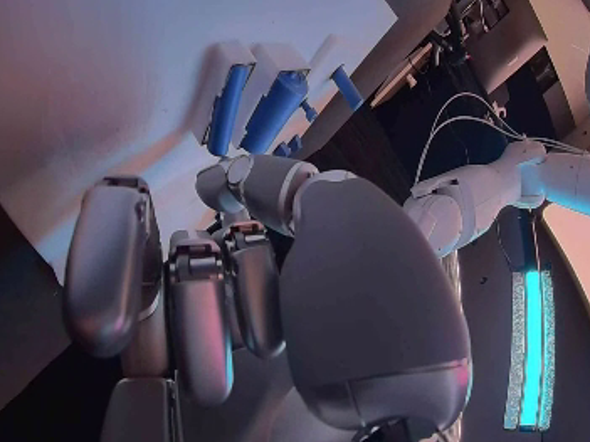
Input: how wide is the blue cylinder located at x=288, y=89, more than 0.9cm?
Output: Yep.
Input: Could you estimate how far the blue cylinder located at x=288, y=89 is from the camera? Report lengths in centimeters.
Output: Maybe 13.0cm.
